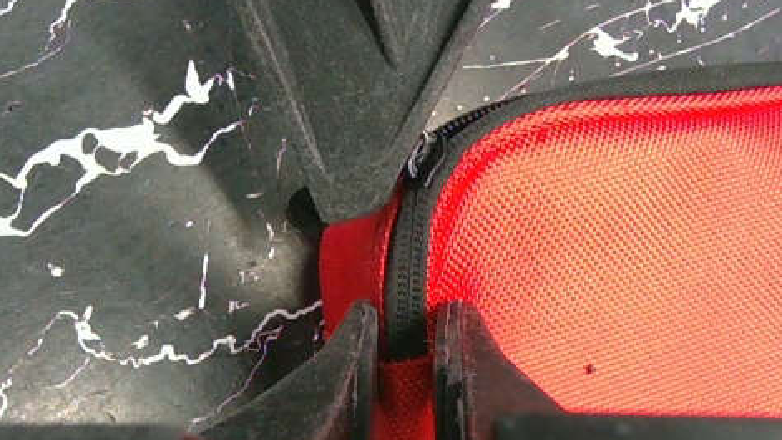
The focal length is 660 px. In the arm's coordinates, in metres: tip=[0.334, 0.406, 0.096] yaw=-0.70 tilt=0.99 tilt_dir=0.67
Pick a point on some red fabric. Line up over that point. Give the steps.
Red fabric: pixel (761, 253)
Spot straight below the gripper: (353, 306)
Gap right in the picture ≈ 0.089 m
Gap up in the picture ≈ 0.015 m
Picture right, in the arm's axes = (cos(yaw), sin(yaw)) = (cos(-0.70), sin(-0.70)) = (0.765, -0.644)
Picture up, in the arm's axes = (-sin(yaw), cos(yaw)) = (0.644, 0.765)
Move = gap right * picture right + gap up * picture up = 0.089 * (0.765, -0.644) + 0.015 * (0.644, 0.765) = (0.078, -0.046) m
New position = tip + move = (0.334, 0.406) + (0.078, -0.046) = (0.412, 0.360) m
Distance to move = sqrt(0.078^2 + (-0.046)^2) = 0.091 m
Lined up before the move (within 0.02 m)? 0.091 >= 0.02, so no
